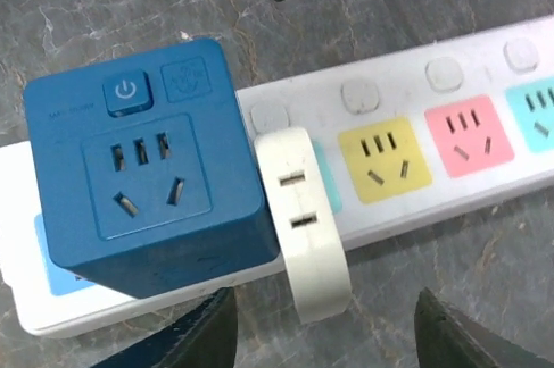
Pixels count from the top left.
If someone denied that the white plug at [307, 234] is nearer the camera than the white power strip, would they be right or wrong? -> Wrong.
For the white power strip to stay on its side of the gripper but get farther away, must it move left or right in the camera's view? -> Right.
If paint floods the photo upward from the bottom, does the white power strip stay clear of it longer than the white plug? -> Yes.
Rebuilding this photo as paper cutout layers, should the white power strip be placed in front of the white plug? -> No.
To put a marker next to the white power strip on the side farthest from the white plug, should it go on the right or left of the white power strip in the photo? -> Right.
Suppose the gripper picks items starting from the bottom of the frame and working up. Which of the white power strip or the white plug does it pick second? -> The white power strip.
